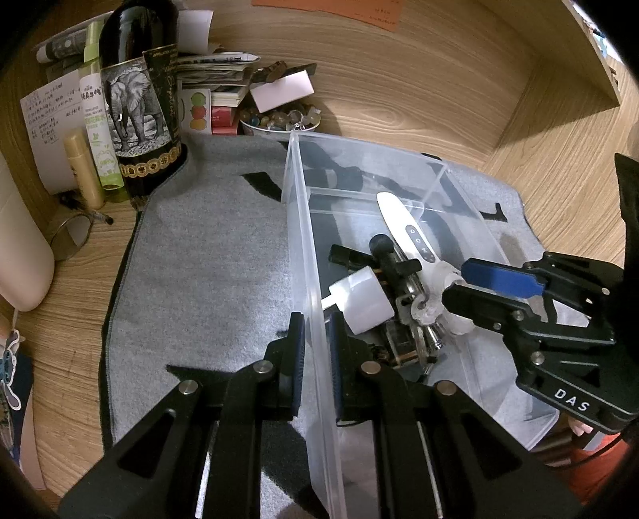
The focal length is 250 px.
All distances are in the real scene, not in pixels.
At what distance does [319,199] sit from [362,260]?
0.080 meters

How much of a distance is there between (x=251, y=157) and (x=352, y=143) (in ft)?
0.404

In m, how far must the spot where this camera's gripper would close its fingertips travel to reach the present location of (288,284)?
0.062

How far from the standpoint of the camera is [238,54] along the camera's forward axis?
17.8cm

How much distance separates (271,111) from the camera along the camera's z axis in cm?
26.3

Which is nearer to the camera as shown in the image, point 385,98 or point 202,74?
point 202,74

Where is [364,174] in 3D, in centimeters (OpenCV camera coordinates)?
(4.3, -7.9, 22.1)

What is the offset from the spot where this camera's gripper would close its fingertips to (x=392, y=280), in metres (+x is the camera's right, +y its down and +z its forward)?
(0.055, -0.018, 0.047)

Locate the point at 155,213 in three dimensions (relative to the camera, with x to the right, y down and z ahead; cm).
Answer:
(-14.8, -4.0, 18.4)

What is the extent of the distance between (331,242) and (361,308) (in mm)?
87

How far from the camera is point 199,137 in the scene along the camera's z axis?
228mm

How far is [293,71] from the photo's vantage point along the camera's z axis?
236 mm

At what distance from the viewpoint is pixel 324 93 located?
315 millimetres

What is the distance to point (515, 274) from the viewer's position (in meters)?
0.115

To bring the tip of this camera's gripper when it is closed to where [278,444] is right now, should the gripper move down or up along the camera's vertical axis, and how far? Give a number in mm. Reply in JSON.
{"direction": "down", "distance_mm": 79}

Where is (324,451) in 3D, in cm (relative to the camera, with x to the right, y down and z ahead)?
(0.2, 7.2, 7.0)

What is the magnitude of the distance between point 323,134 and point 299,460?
0.238 m

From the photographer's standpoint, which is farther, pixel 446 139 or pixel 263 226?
pixel 446 139

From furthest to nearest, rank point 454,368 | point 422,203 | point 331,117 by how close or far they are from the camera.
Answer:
point 331,117
point 422,203
point 454,368

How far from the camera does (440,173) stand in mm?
222

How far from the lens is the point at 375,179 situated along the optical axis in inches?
8.92

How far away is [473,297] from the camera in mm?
113

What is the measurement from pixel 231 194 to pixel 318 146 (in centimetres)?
9.8

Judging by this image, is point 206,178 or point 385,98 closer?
point 206,178

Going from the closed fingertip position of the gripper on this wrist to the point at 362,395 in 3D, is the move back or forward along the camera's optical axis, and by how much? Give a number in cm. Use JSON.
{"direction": "back", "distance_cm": 6.2}

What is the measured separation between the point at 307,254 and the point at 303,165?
123 mm

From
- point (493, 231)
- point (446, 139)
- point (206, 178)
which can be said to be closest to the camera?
point (206, 178)
